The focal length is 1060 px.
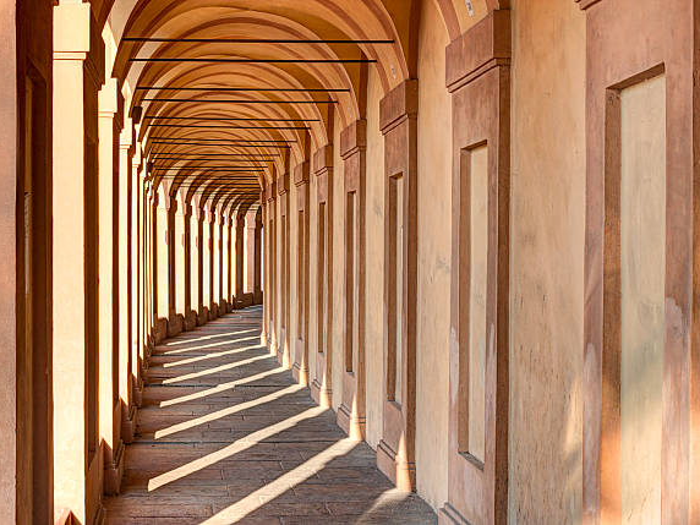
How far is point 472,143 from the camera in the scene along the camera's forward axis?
8.93 meters

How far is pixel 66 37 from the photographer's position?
8.13 m

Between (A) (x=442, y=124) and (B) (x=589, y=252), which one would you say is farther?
(A) (x=442, y=124)

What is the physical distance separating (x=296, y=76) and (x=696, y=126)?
16027 millimetres

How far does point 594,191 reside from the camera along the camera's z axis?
609 centimetres

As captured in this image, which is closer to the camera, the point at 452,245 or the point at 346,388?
the point at 452,245

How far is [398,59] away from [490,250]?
4.39 metres

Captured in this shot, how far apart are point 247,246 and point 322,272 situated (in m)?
43.3

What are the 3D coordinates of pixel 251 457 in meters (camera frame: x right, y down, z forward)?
(-1.30, 2.57, 13.93)

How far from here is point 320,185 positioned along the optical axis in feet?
65.0

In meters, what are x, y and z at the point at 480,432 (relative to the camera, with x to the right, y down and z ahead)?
(1.11, 1.44, 8.95)

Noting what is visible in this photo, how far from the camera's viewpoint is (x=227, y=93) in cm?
2498

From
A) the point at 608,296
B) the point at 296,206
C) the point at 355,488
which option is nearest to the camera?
the point at 608,296

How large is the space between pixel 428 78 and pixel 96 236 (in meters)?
3.85

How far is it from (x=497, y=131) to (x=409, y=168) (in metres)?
3.63

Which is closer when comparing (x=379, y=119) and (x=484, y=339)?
(x=484, y=339)

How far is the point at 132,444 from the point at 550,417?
8909 millimetres

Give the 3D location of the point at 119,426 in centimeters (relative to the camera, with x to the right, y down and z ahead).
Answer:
(-284, 202, 1300)

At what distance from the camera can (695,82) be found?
189 inches

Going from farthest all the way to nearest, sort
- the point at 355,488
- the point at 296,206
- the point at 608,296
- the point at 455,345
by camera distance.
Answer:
the point at 296,206 → the point at 355,488 → the point at 455,345 → the point at 608,296

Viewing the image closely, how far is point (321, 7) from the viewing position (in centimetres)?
1452

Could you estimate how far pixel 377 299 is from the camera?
46.1 feet

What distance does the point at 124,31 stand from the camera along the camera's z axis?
38.7 feet
